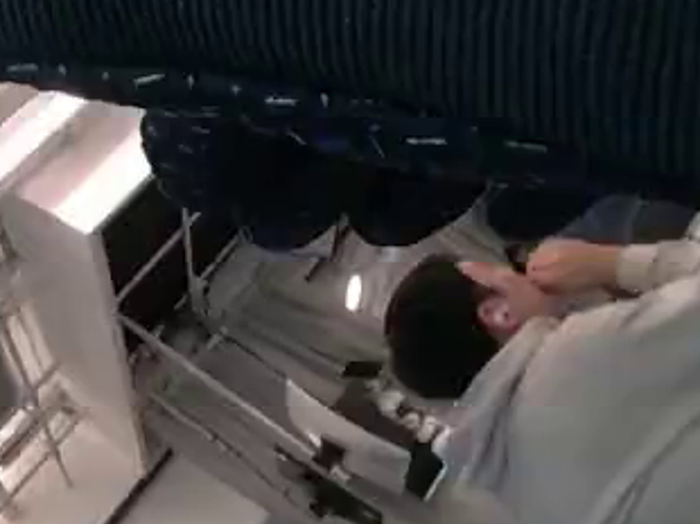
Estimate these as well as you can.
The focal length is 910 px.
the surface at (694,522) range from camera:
101.7 cm
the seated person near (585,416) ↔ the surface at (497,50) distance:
105.0 cm
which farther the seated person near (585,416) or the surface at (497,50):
the seated person near (585,416)
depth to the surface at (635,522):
103.1 cm
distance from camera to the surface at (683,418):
105.0 cm
